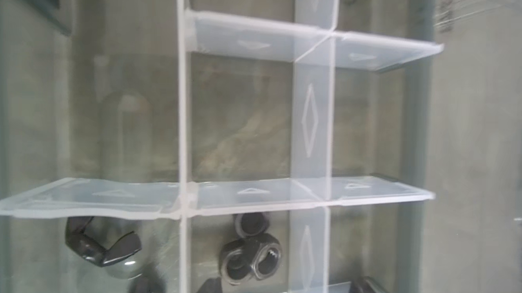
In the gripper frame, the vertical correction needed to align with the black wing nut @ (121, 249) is 2.3 centimetres down.
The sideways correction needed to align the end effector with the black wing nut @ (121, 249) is 8.5 centimetres to the left.
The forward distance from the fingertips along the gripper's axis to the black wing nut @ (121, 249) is 3.9 centimetres.
